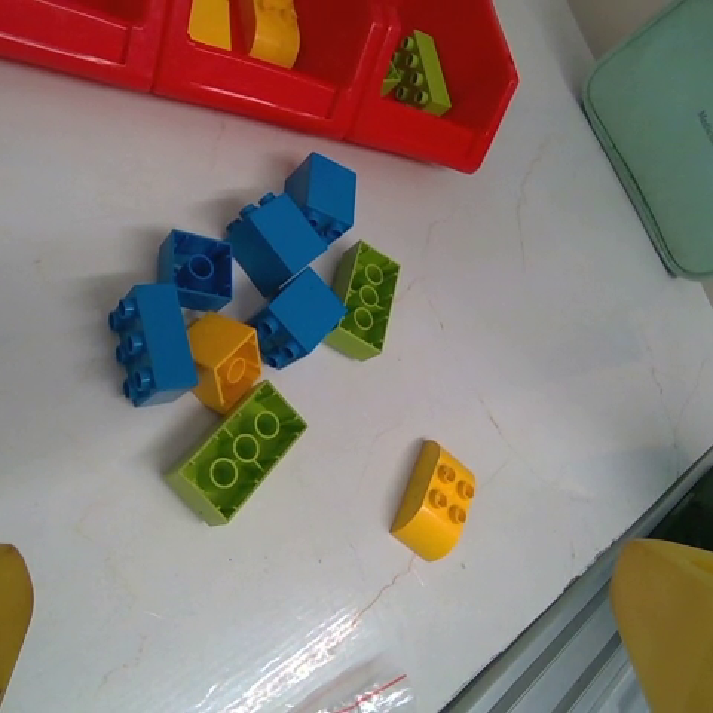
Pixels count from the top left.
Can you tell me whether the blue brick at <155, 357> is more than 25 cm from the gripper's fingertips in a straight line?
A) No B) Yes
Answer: A
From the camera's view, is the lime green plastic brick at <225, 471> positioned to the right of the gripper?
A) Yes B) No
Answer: B
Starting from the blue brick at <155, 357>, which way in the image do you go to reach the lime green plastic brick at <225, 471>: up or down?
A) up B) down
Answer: B
